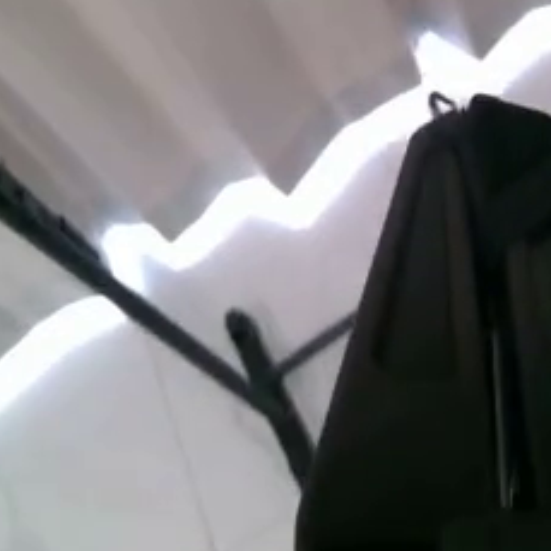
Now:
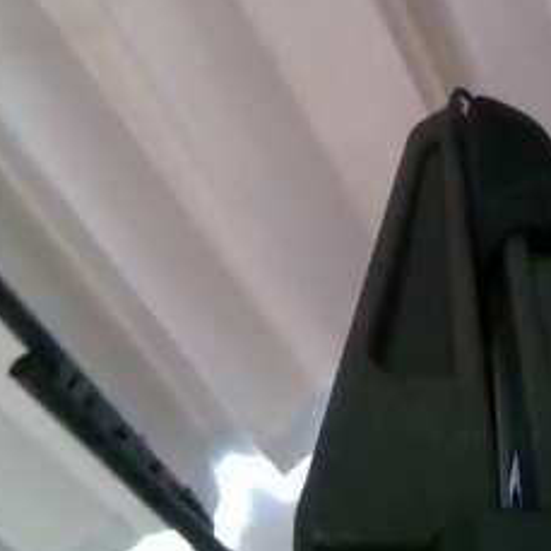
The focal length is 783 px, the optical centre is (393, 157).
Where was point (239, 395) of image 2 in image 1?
[113, 153]
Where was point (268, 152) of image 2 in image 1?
out of view
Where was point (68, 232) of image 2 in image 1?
out of view
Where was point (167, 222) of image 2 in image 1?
out of view
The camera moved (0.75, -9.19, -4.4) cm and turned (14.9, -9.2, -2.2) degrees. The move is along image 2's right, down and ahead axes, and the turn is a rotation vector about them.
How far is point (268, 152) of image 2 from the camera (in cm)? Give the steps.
Same point in image 1: out of view, so can't triangulate
Depth ~ 115.9 cm
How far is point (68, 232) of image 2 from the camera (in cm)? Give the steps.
Same point in image 1: out of view, so can't triangulate
Depth ~ 113.2 cm
